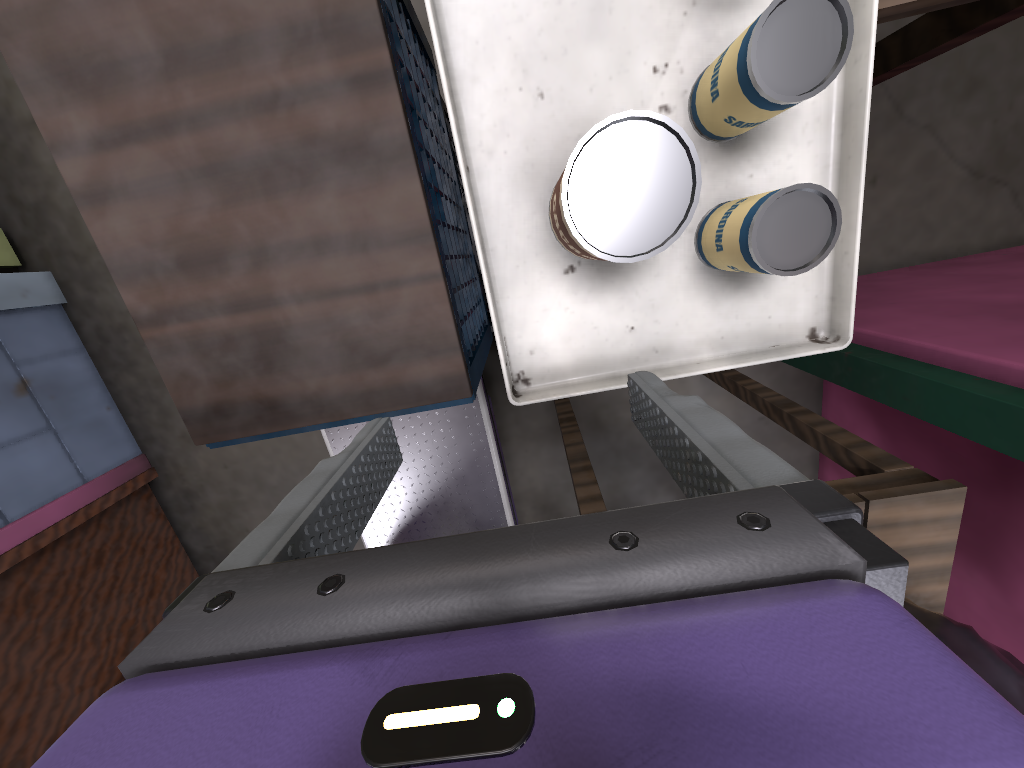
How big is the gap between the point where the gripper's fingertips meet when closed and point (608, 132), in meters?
0.170

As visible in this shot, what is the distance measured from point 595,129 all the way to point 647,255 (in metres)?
0.075

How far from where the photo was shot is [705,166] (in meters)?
0.319

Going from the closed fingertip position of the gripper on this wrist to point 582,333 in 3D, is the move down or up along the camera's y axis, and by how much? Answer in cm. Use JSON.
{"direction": "up", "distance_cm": 6.3}

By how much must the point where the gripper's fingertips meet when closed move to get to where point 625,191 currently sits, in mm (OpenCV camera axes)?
(67, -129, 44)

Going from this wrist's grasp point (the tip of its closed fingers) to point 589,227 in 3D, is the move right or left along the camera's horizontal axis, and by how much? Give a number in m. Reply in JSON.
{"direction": "right", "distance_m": 0.047}

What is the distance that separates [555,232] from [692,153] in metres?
0.121

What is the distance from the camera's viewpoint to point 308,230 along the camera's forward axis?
1.091 ft

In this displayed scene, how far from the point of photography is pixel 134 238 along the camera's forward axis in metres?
0.337

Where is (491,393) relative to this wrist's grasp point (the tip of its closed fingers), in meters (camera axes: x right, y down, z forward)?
(-0.070, 0.016, 1.161)

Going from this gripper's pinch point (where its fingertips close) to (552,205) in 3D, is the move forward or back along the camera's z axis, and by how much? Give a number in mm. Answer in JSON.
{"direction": "forward", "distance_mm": 114}

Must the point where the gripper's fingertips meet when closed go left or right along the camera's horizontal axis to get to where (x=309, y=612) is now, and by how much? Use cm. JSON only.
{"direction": "left", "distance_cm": 3.2}

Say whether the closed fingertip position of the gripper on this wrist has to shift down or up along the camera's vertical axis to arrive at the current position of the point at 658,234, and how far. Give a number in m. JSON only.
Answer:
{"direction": "up", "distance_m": 0.106}

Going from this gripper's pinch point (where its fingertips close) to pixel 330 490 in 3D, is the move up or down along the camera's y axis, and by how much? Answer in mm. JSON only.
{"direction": "down", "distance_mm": 18}

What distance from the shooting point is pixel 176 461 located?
4.767 feet

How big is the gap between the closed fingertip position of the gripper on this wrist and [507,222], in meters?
0.215

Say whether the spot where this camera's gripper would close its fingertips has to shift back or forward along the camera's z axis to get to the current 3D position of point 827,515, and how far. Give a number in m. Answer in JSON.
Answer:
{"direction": "back", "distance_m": 0.111}

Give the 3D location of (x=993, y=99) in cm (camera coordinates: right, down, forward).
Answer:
(129.0, -76.2, 105.5)

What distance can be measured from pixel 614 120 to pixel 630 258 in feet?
0.242

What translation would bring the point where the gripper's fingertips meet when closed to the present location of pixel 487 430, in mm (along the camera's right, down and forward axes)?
(-73, 123, 997)
